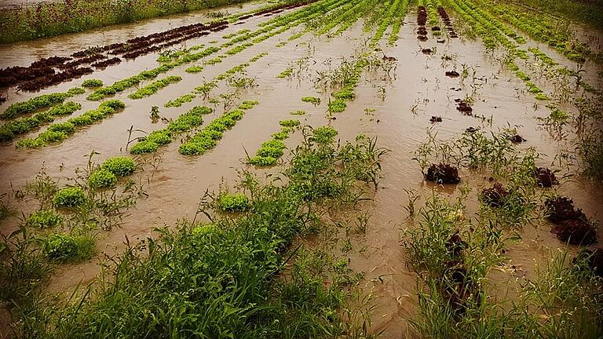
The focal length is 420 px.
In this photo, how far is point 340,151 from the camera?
8242 millimetres

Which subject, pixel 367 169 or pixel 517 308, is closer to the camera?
pixel 517 308

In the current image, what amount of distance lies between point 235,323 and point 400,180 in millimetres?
4322

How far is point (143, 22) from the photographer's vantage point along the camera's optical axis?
71.1 ft

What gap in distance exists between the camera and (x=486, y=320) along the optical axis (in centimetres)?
411

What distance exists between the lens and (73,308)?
4.02 meters

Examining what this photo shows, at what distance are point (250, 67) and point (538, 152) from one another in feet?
29.9

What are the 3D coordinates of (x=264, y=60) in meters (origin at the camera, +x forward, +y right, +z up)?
(14.99, -1.30, 3.91)

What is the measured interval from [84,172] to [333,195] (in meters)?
4.33

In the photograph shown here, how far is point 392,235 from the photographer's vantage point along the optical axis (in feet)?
19.4

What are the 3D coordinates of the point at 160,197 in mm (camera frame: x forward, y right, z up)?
(6629, -2224, -440)

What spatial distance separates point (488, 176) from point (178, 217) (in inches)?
210

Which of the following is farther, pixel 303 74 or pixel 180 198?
pixel 303 74

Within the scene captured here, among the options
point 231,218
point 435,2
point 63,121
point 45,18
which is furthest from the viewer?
point 435,2

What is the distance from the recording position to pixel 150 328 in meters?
3.89

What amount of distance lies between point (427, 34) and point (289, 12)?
10.3 meters

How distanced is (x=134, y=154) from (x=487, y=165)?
663cm

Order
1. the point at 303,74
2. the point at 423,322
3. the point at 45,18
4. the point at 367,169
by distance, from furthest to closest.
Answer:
1. the point at 45,18
2. the point at 303,74
3. the point at 367,169
4. the point at 423,322

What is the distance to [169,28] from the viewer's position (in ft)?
66.7

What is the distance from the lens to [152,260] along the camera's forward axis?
15.6ft

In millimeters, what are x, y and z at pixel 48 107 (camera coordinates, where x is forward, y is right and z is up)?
(10172, -6130, 1511)

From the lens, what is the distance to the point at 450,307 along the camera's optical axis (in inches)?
174

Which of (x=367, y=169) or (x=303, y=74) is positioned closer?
(x=367, y=169)
